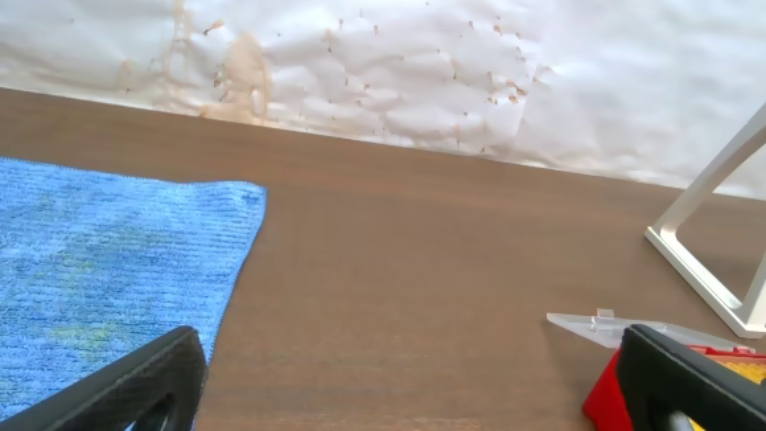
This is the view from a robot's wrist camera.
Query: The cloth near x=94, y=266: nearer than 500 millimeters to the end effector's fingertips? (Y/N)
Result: Y
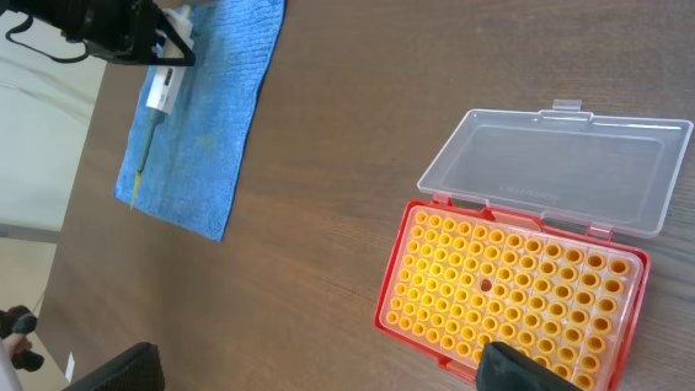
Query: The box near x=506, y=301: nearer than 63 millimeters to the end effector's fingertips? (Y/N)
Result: N
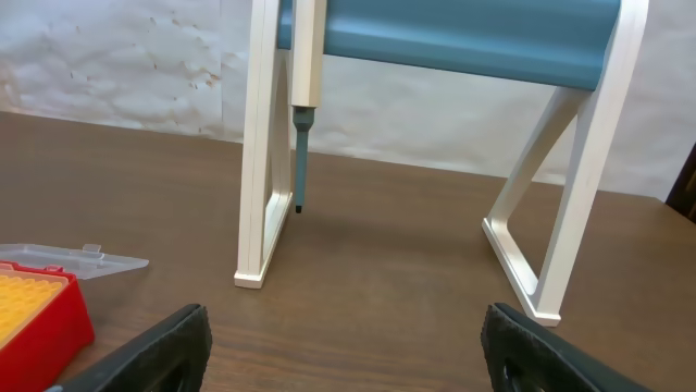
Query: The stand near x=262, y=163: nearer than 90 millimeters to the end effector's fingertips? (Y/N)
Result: N
